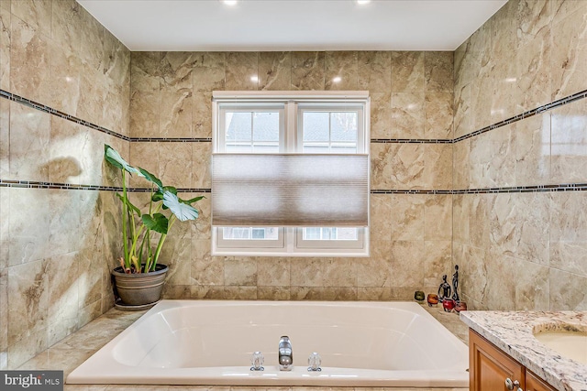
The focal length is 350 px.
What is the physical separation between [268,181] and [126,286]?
4.04ft

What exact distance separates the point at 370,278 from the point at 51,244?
81.7 inches

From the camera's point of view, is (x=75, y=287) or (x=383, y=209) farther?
(x=383, y=209)

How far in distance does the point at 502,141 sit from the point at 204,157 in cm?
201

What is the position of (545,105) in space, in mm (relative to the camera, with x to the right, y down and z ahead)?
(1225, -437, 1689)

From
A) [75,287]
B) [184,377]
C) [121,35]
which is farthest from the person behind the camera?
[121,35]

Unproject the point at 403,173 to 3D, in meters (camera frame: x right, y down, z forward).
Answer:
(0.84, -0.17, 2.66)

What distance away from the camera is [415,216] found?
8.72ft

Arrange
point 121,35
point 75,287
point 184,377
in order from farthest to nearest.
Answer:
point 121,35
point 75,287
point 184,377

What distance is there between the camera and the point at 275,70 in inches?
105

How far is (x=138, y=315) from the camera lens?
7.68 ft

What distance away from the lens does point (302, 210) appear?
2641 mm

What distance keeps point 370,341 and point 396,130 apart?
1555 millimetres

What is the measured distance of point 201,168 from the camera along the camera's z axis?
8.77 feet

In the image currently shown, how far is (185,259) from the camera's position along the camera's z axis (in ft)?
8.77

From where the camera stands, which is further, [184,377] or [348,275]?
[348,275]

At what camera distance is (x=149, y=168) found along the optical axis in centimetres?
269

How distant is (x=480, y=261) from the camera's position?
89.2 inches

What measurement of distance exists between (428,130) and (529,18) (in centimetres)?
97

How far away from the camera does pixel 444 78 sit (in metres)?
2.66

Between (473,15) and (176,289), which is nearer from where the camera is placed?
(473,15)

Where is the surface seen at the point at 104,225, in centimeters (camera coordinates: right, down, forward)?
(-129, 21, 236)

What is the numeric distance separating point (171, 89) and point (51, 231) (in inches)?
53.3
